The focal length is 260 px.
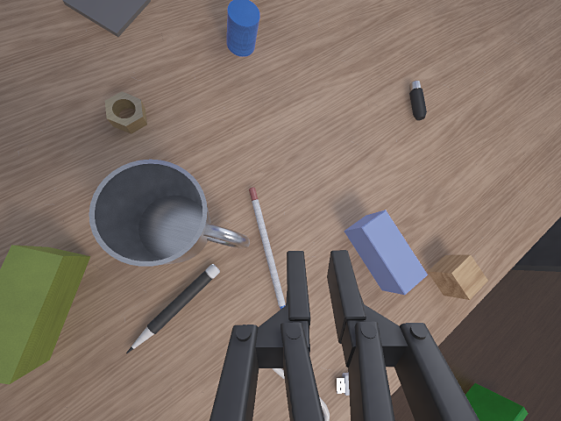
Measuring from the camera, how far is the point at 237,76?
1.016ft

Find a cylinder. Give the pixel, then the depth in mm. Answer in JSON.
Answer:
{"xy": [242, 27], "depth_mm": 276}

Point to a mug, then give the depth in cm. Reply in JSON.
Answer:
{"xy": [154, 215], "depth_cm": 25.9}

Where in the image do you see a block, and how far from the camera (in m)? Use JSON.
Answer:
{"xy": [386, 253], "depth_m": 0.268}

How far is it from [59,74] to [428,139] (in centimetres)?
43.7

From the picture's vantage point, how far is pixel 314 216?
0.301 m

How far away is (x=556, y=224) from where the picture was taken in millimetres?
1448

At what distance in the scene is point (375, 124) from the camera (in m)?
0.343

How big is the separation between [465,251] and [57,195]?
0.463m

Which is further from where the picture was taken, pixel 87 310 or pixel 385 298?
pixel 385 298

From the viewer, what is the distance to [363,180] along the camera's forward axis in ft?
1.064

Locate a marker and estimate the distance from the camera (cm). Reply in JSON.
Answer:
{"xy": [176, 305], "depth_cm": 24.3}

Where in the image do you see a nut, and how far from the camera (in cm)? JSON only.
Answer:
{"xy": [122, 104], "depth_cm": 26.7}

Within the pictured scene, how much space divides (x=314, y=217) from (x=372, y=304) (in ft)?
0.388

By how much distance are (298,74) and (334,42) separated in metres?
0.075

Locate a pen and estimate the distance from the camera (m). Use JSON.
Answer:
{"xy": [266, 247], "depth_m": 0.276}

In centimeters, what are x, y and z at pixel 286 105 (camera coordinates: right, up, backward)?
(0.7, 12.7, -31.8)

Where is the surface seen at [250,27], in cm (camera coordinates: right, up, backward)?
(-3.2, 19.3, -27.7)

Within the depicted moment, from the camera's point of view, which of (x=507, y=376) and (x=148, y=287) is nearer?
(x=148, y=287)

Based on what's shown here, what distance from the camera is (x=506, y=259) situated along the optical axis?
1.157 ft

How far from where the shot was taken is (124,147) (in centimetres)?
26.8

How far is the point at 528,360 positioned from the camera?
1.447 meters

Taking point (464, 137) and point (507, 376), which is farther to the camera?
point (507, 376)
